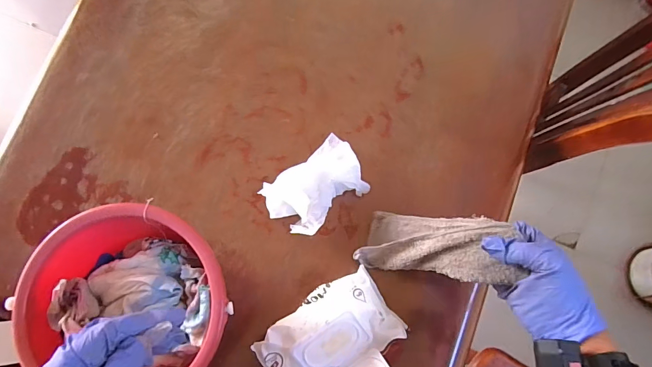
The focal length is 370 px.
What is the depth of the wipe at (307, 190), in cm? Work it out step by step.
Edge pixels: (270, 219), (356, 155)
Actual size ≈ 15.4 cm
Apparent size = sqrt((356 - 270)^2 + (219 - 155)^2) = 107 px
Depth = focal length * actual size / apparent size = 370 * 15.4 / 107 = 53.3 cm
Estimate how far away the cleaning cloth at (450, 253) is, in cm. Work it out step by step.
Edge pixels: (355, 251), (528, 274)
Actual size ≈ 21.5 cm
Apparent size = sqrt((528 - 355)^2 + (274 - 251)^2) = 175 px
Depth = focal length * actual size / apparent size = 370 * 21.5 / 175 = 45.5 cm
